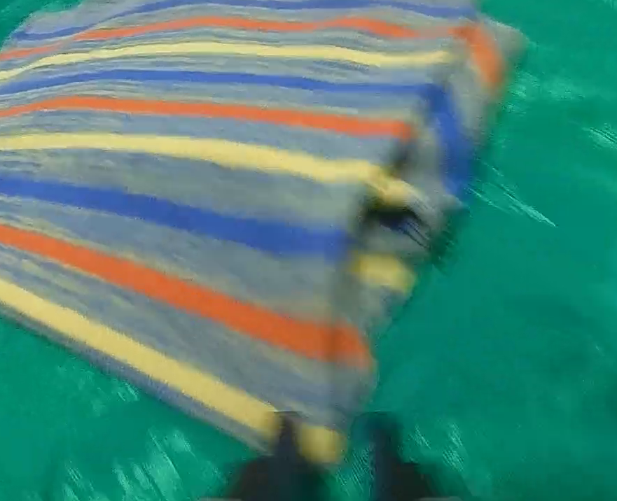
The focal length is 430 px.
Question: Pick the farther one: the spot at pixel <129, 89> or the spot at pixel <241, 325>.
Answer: spot at pixel <129, 89>

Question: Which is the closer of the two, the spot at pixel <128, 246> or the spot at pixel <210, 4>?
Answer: spot at pixel <128, 246>

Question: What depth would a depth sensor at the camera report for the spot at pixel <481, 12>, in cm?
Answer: 20.4

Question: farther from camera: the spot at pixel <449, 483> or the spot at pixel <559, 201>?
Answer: spot at pixel <559, 201>

